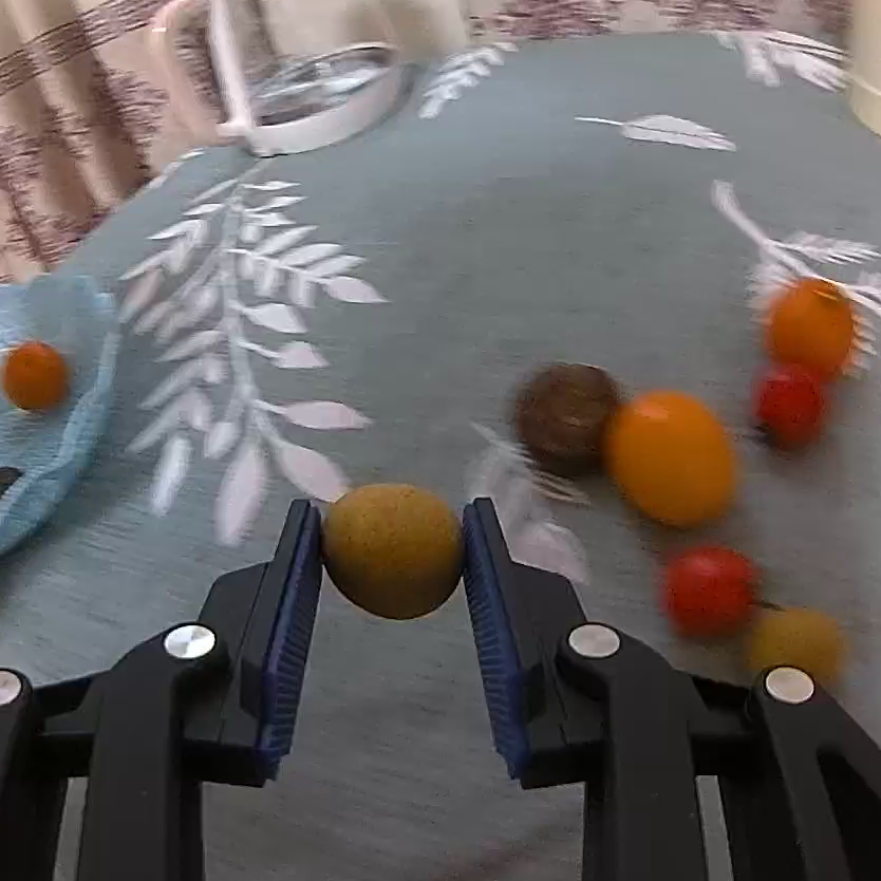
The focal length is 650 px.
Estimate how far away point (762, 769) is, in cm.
5.3
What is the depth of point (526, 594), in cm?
8.8
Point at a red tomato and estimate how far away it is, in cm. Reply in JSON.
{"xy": [711, 582], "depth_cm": 15.3}
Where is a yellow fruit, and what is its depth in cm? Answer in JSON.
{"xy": [670, 449], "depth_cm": 18.1}
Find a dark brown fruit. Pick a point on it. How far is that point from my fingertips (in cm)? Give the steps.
Where the fingertips would meet: pixel (396, 531), depth ≈ 12.9 cm
Dark brown fruit: pixel (564, 411), depth ≈ 21.4 cm
Forward = object depth − fingertip depth = 21.4 − 12.9 = 8.5 cm
Right of the fingertips ≈ 5.7 cm
Down from the fingertips ≈ -1.7 cm
Straight-line distance = √(forward² + right² + down²) = √(8.5² + 5.7² + (-1.7)²) = 10.4 cm
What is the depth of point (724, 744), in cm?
6.0
